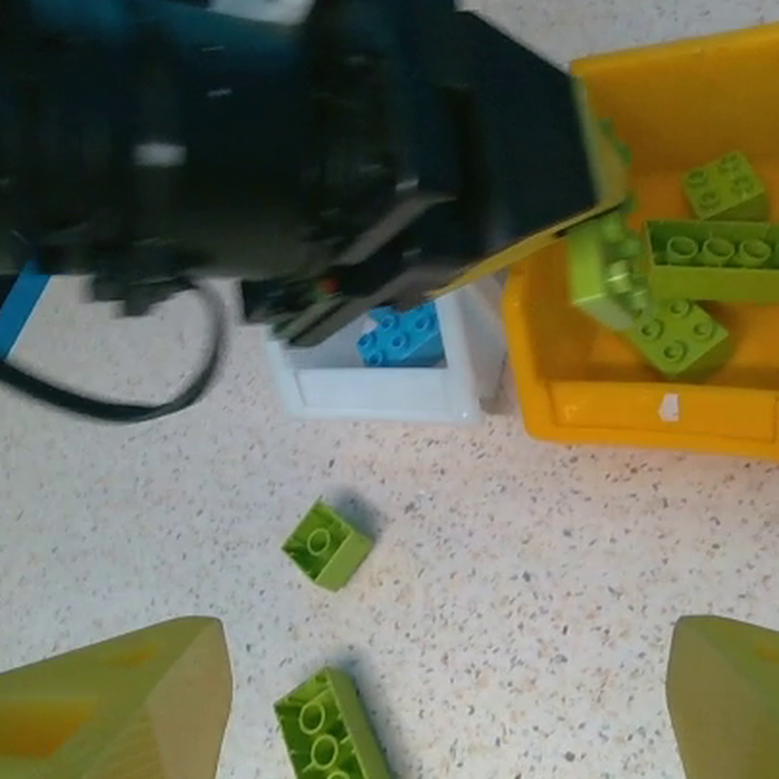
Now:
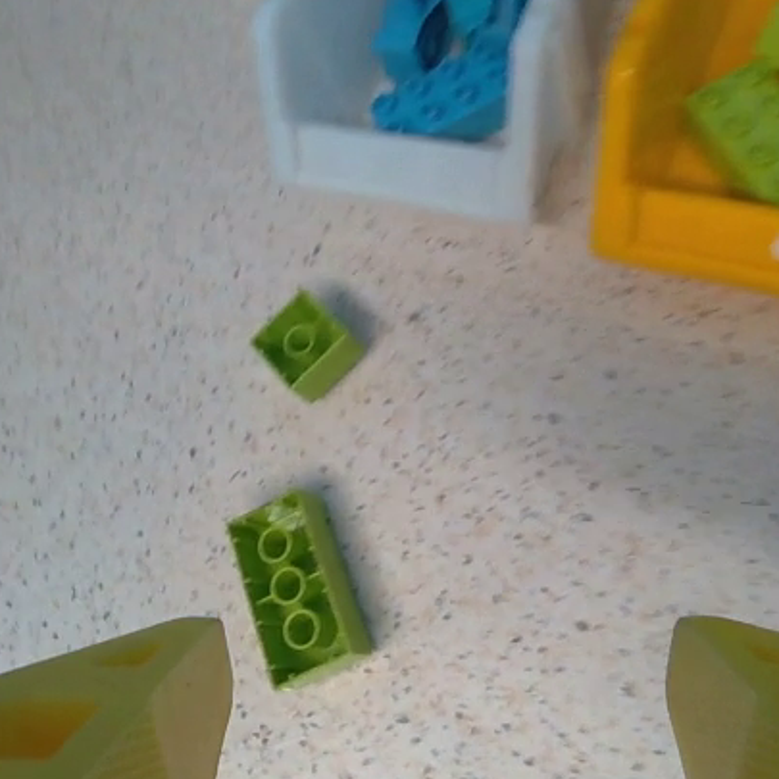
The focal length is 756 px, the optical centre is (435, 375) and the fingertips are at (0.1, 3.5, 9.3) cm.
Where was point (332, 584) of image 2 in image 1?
[359, 746]
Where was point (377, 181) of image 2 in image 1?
[368, 404]
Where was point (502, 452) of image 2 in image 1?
[490, 612]
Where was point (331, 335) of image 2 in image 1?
[342, 533]
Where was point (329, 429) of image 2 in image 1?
[353, 612]
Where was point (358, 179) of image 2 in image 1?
[353, 404]
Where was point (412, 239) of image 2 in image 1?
[403, 443]
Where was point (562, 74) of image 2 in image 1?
[484, 305]
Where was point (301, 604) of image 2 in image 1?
[336, 767]
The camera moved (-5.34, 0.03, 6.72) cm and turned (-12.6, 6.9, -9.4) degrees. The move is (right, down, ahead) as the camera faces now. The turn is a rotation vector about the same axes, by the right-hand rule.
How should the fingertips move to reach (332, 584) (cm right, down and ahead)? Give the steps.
Match in image 1: (359, 746)
Lens distortion: small
Without the rotation = (359, 746) rotated by (12.6, -6.9, 9.4) degrees = (231, 540)
Shift in x = 231 - 332 = -101 px
Pixels from centre = 231 - 435 = -204 px
Depth = (focal length * move right - pixels from centre * move ahead) / shift = (756 * (-5.34) - (-204) * 6.72) / (-101) = (-4037.04 - (-1370.88)) / (-101) = -2666.16 / (-101) = 26.4 cm
Right of the camera = (x - centre x) * depth / focal length = (332 - 435) * 26.4 / 756 = -3.6 cm
Down from the camera = (y - centre y) * depth / focal length = (584 - 375) * 26.4 / 756 = 7.3 cm
Offset = (right, down, depth) - fingertips = (-3.6, 7.3, 26.4) - (0.1, 3.5, 9.3) = (-3.7, 3.8, 17.1) cm
Between the fingers? no
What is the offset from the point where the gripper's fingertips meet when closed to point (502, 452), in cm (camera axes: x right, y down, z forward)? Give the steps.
Match in image 1: (490, 612)
Lens distortion: small
Without the rotation = (490, 612) rotated by (12.6, -6.9, 9.4) degrees = (374, 437)
Shift in x = 374 - 502 = -128 px
Pixels from centre = 374 - 435 = -61 px
Depth = (focal length * move right - pixels from centre * move ahead) / shift = (756 * (-5.34) - (-61) * 6.72) / (-128) = (-4037.04 - (-409.92)) / (-128) = -3627.12 / (-128) = 28.3 cm
Right of the camera = (x - centre x) * depth / focal length = (502 - 435) * 28.3 / 756 = 2.5 cm
Down from the camera = (y - centre y) * depth / focal length = (452 - 375) * 28.3 / 756 = 2.9 cm
Offset = (right, down, depth) - fingertips = (2.5, 2.9, 28.3) - (0.1, 3.5, 9.3) = (2.4, -0.6, 19.0) cm
Between the fingers? no
